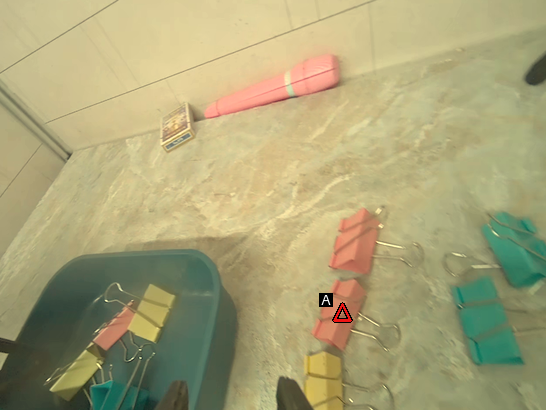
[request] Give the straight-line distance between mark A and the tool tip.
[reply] 16.1 cm.
